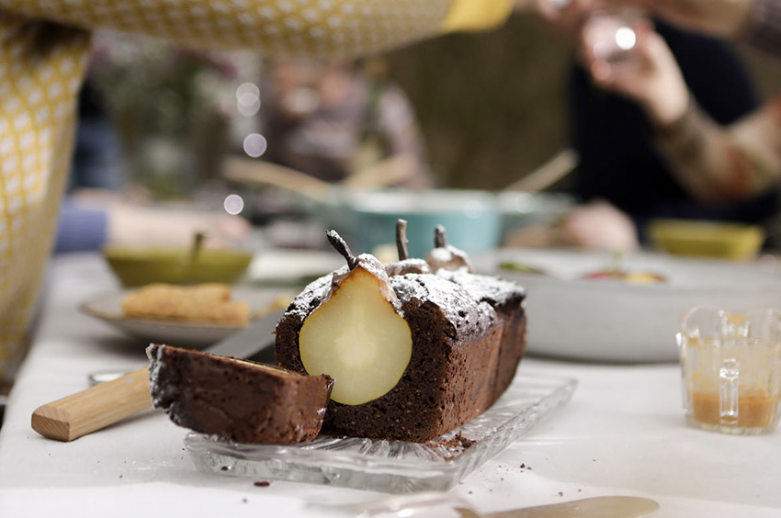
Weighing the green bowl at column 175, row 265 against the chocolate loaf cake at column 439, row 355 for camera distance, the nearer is the chocolate loaf cake.
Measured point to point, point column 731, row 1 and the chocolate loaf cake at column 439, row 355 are 108.5 cm apart.
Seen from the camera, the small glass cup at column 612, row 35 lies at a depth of 166.0 cm.
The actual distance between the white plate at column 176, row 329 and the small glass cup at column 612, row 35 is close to 92.4 cm.
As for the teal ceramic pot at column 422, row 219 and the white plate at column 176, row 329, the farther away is the teal ceramic pot.
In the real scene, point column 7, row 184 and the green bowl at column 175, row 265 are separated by 25.8 cm, point to point.
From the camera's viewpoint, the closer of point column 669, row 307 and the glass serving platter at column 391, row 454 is the glass serving platter at column 391, row 454.
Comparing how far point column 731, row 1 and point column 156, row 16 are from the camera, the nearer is point column 156, row 16.
